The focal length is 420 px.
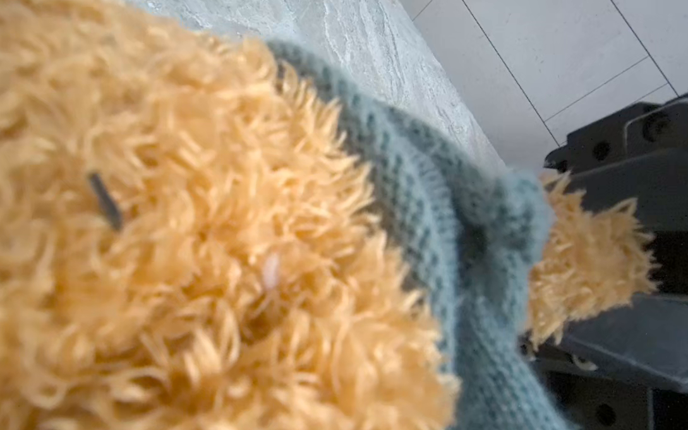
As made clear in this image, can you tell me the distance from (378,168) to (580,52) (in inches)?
26.99

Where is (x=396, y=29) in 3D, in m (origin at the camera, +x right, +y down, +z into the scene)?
(0.062, -0.236, 0.645)

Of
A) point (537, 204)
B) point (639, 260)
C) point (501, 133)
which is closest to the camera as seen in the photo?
point (537, 204)

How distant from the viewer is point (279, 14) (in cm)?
48.4

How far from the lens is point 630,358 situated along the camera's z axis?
122 millimetres

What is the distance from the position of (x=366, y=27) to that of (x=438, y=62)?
141 millimetres

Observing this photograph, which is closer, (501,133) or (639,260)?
(639,260)

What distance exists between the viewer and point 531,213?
3.51 inches

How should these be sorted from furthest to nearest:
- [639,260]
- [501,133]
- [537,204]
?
1. [501,133]
2. [639,260]
3. [537,204]

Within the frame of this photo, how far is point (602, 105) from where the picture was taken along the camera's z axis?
672 millimetres

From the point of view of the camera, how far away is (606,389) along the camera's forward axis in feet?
0.516

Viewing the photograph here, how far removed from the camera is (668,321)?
12.3cm

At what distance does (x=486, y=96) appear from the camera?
73.6 centimetres

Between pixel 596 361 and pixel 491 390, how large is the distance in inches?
2.35

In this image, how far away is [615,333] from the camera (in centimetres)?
12.2

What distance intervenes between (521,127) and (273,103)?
2.358 feet

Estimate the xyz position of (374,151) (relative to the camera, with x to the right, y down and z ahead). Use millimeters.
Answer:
(4, -9, 74)

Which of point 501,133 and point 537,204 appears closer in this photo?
point 537,204

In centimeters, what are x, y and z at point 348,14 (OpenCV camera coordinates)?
(-0.3, -23.6, 57.9)

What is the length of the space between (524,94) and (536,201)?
0.674m

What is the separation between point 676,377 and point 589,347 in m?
0.019

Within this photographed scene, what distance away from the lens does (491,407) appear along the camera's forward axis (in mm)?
84
